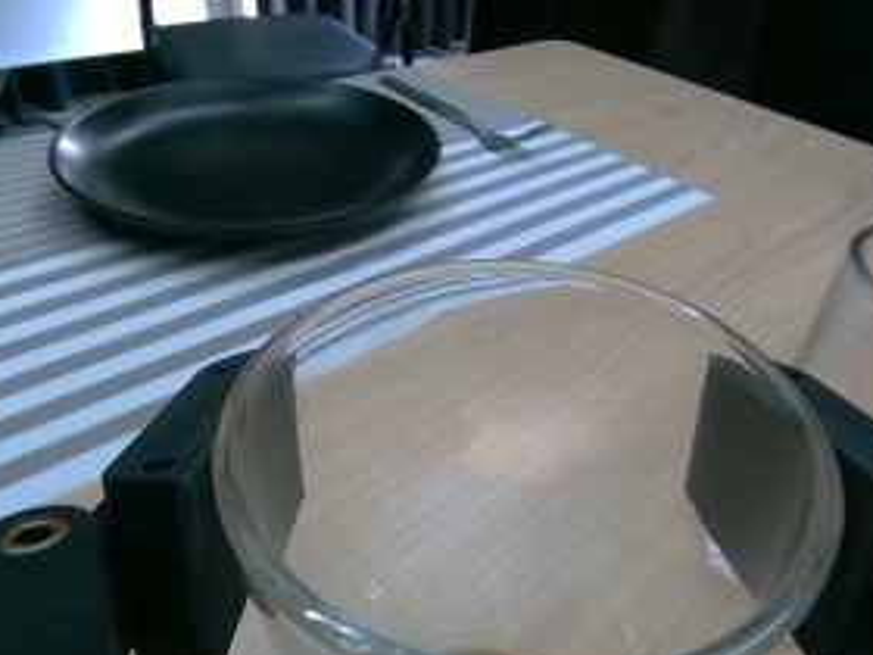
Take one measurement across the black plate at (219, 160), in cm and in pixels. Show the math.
Real span: about 20.5 cm
Opposite edges: (51, 159), (438, 159)
Span in pixels = 438 - 51 = 387 px
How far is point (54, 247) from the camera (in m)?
0.334
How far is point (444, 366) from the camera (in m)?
0.118
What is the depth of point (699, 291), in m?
0.343
